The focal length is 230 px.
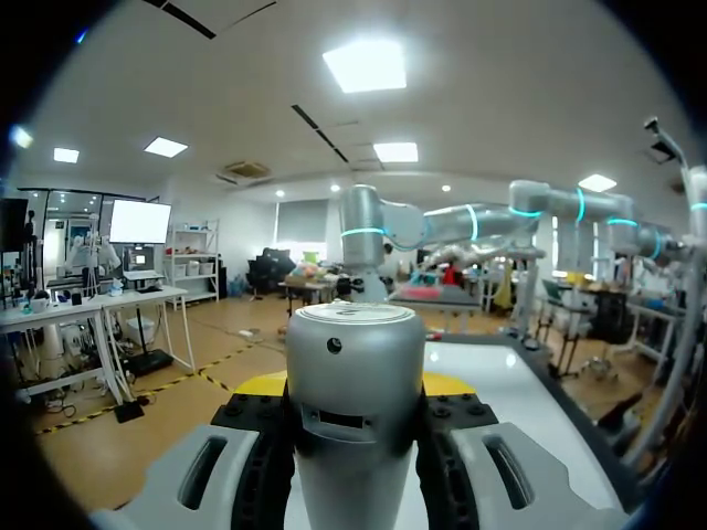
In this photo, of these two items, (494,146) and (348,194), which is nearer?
(348,194)

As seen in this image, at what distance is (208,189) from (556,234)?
7.915 m

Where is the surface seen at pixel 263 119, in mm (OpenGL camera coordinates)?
(-1125, 1810, -2159)

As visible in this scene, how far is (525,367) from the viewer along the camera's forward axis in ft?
1.713

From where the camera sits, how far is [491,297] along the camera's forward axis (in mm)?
4195

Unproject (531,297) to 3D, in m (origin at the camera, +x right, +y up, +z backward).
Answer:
(1.769, -0.250, -1.915)

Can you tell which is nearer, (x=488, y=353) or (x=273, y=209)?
(x=488, y=353)

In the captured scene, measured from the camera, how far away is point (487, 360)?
59.7 cm

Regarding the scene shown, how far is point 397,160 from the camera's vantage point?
345.1cm

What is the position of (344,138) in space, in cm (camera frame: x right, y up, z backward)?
(-20.0, 181.7, -278.4)

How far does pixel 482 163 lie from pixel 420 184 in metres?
1.397

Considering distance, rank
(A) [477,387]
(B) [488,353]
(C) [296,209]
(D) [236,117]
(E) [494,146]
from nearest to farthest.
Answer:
(A) [477,387]
(B) [488,353]
(D) [236,117]
(E) [494,146]
(C) [296,209]

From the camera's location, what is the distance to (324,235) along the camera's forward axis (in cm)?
545.4

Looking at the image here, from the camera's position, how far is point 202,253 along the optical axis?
3.963m

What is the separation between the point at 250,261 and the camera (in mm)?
5439

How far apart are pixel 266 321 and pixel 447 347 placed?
315.4cm

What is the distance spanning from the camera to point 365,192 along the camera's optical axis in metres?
0.516

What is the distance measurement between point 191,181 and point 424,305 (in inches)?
195.14

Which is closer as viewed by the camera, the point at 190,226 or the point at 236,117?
the point at 236,117

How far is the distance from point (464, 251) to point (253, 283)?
475.1cm

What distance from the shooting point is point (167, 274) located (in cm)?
335.7

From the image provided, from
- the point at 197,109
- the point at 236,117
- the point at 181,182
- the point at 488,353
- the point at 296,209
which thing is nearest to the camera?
the point at 488,353

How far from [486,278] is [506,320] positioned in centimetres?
118.9
